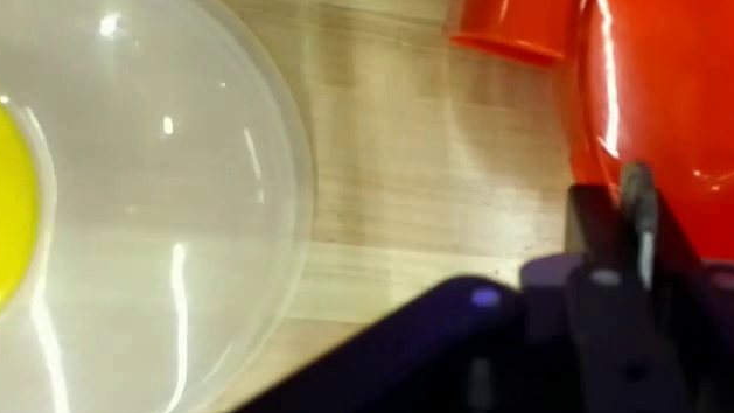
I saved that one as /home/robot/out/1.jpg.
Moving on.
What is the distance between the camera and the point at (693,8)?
283mm.
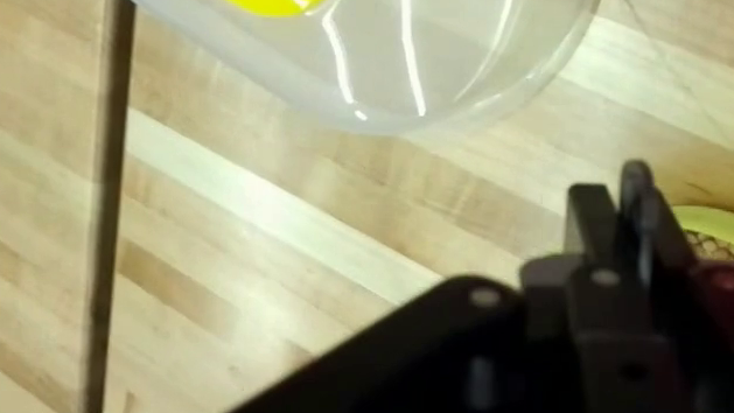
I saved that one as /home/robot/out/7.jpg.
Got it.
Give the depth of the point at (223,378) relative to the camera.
482mm.
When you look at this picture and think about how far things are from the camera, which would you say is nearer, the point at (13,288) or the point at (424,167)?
The point at (424,167).
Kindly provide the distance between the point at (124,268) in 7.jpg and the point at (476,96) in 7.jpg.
255mm.
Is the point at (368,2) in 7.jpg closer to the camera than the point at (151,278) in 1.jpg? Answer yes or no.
No.
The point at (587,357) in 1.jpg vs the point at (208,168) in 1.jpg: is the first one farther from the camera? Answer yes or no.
No.
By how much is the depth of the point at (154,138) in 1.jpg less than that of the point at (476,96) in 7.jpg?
50mm.
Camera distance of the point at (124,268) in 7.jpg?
496mm.
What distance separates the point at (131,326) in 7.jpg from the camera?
512mm.
